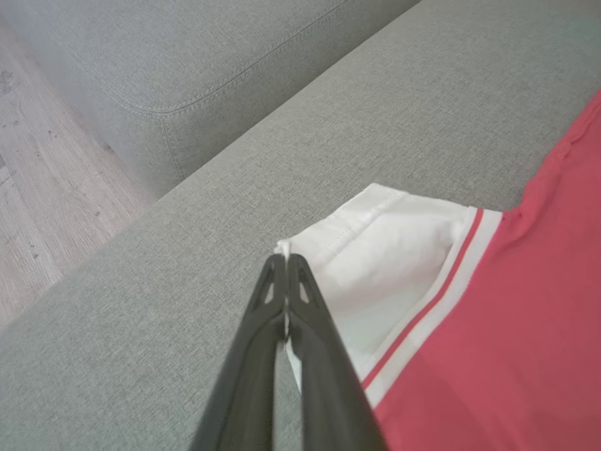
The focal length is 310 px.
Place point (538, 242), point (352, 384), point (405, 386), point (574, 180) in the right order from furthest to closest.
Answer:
point (574, 180) → point (538, 242) → point (405, 386) → point (352, 384)

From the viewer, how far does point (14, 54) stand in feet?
3.247

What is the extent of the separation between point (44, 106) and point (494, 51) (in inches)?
43.85

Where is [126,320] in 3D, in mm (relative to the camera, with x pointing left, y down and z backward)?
(118, 64, -197)

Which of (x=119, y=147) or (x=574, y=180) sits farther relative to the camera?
(x=119, y=147)

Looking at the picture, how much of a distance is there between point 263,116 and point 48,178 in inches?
27.05

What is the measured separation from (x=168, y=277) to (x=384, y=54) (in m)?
0.288

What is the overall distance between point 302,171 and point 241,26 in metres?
0.251

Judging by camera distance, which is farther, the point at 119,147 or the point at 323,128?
the point at 119,147

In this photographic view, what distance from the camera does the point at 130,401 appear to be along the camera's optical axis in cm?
17.1

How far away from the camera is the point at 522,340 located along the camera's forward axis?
0.152 metres

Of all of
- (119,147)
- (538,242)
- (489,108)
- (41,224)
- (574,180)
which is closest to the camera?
(538,242)

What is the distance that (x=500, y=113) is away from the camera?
24.5 cm

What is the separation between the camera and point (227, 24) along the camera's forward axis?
0.372 meters

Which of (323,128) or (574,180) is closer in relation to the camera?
(574,180)

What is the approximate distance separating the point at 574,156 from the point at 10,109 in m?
1.287

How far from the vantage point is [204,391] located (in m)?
0.171

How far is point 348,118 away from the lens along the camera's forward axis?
0.264 m

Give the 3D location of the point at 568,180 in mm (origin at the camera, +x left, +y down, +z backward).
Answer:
(-176, -29, -205)

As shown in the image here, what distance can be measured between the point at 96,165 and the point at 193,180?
2.123 ft

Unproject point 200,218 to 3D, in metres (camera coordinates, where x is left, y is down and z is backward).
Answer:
(0.078, -0.006, -0.235)

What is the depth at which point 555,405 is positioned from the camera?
0.134 meters

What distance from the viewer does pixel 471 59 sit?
281 millimetres
